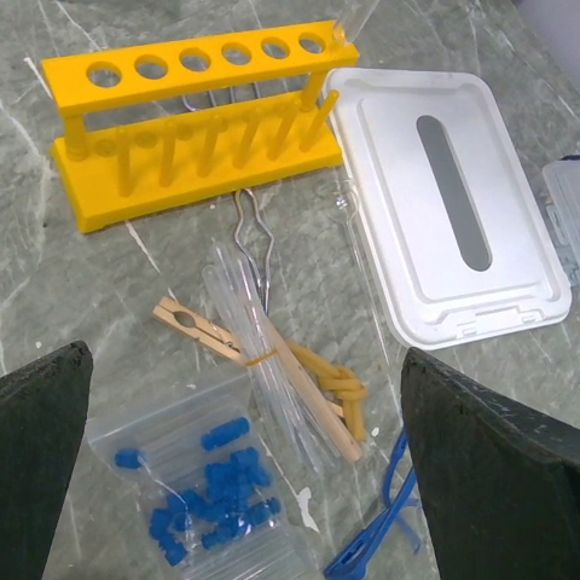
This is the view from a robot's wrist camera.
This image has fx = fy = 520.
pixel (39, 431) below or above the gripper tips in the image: below
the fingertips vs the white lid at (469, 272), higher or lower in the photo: lower
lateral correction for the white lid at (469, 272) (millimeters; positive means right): 192
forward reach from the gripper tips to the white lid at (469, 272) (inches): 9.5
